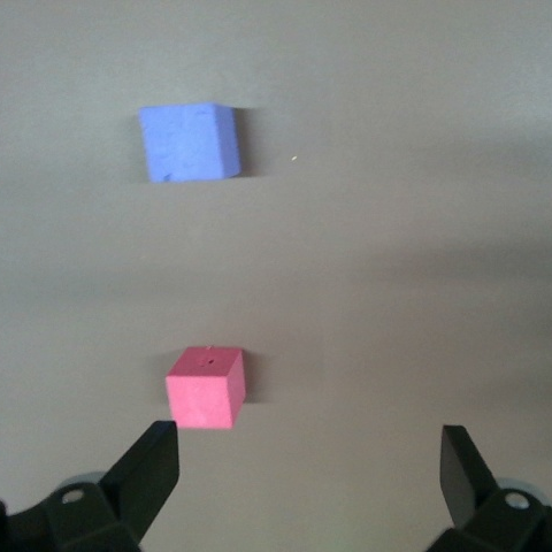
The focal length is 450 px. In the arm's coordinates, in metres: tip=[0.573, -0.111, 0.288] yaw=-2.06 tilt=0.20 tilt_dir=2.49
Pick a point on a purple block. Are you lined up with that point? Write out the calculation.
Purple block: pixel (190, 138)
Going straight down, the gripper lands at: (336, 260)
Error right in the image ≈ -0.113 m
Error up in the image ≈ 0.117 m
Image right, in the arm's axes = (cos(yaw), sin(yaw)) = (cos(-2.06), sin(-2.06)) = (-0.470, -0.883)
Image up, in the arm's axes = (-sin(yaw), cos(yaw)) = (0.883, -0.470)
Move = error right × image right + error up × image up = -0.113 × (-0.470, -0.883) + 0.117 × (0.883, -0.470) = (0.156, 0.045) m
New position = tip + move = (0.573, -0.111) + (0.156, 0.045) = (0.729, -0.066) m
Distance to move = √(0.156² + 0.045²) = 0.162 m
Lined up (within 0.02 m)? 0.162 ≥ 0.02, so no
